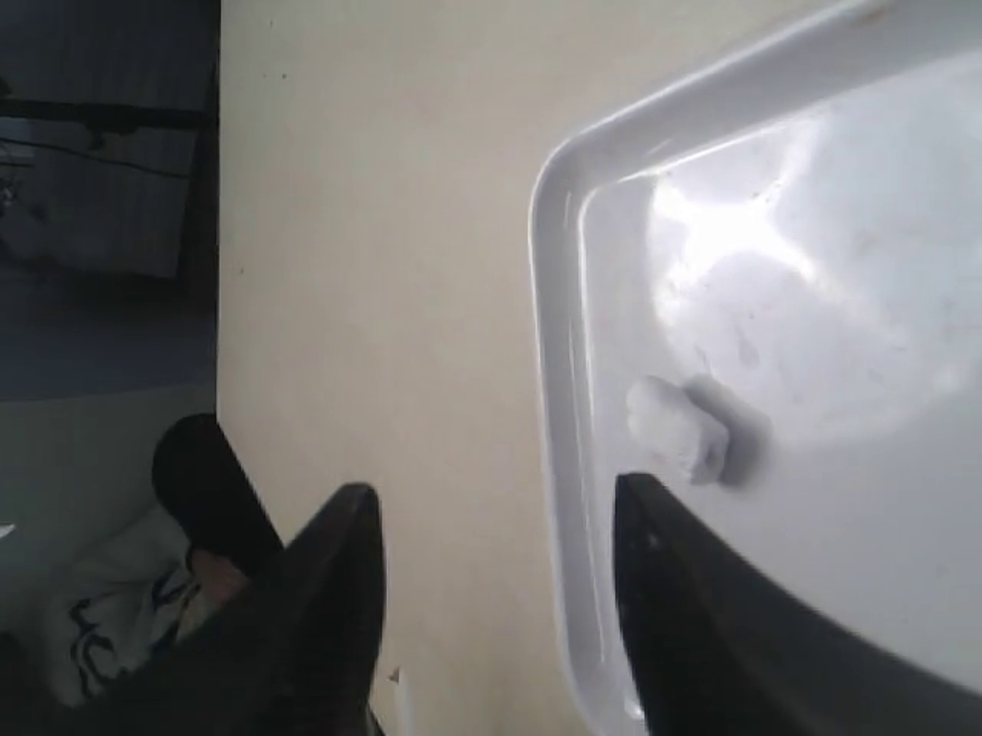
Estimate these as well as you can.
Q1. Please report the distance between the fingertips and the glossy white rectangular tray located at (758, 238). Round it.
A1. The separation between the fingertips and the glossy white rectangular tray measures 10 centimeters.

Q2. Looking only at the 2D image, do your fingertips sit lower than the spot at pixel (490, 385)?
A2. Yes.

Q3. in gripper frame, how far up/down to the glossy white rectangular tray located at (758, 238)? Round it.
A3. For the arm to point straight at the glossy white rectangular tray located at (758, 238), its up/down shift in the gripper frame is 3 centimeters up.

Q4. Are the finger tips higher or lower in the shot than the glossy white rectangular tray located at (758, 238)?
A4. In the shot, the finger tips appear lower than the glossy white rectangular tray located at (758, 238).

